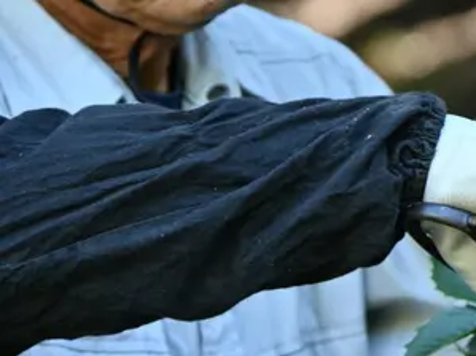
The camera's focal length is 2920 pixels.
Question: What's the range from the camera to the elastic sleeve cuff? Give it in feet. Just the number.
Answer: 4.9

